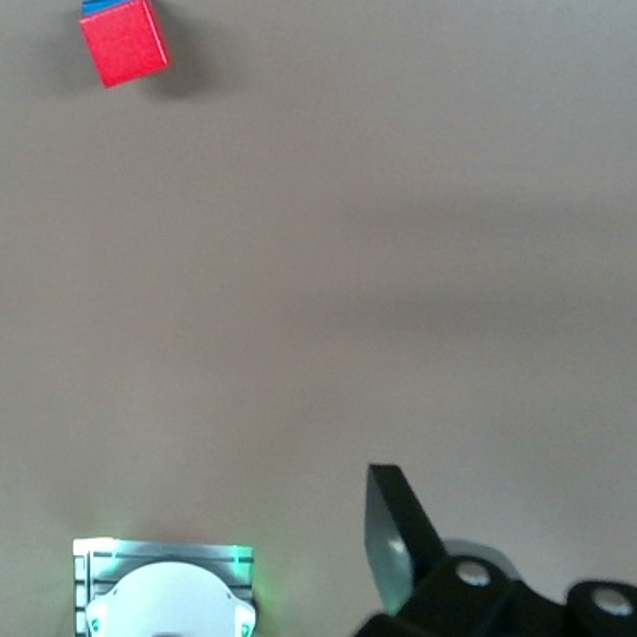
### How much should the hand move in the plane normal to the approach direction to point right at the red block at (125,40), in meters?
0.058 m left, 0.171 m up

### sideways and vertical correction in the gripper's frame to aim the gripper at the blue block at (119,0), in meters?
0.065 m left, 0.204 m up

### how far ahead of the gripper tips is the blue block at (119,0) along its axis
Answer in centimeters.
34.0 cm

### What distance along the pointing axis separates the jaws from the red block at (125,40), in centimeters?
31.9 cm

